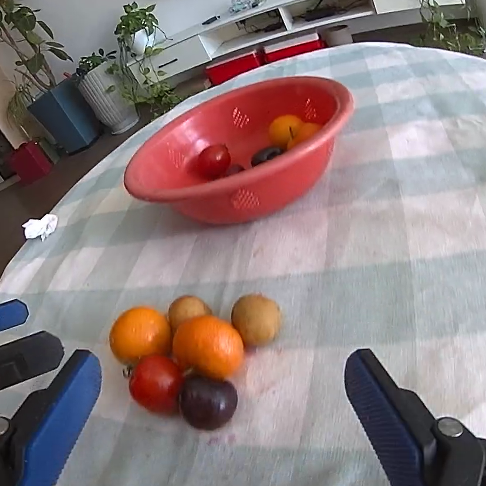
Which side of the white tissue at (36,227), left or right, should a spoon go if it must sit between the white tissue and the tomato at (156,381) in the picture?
right
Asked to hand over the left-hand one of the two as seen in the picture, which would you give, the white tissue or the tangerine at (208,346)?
the white tissue
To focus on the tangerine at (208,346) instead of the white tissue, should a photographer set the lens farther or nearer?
nearer
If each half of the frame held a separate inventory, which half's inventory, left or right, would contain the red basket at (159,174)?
left
